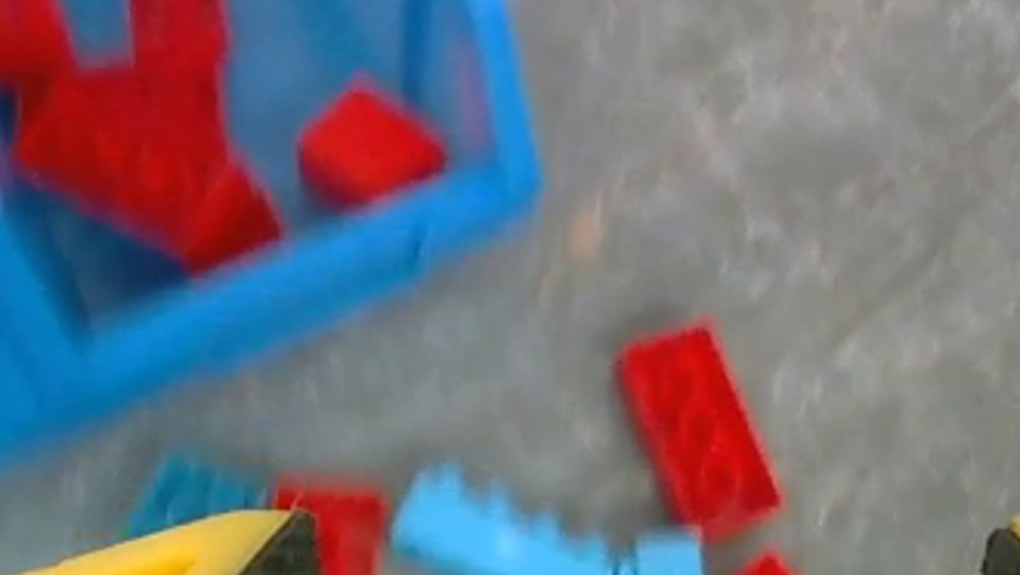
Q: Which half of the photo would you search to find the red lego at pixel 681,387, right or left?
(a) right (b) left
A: (a)
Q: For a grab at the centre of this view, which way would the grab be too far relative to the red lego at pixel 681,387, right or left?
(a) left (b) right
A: (a)
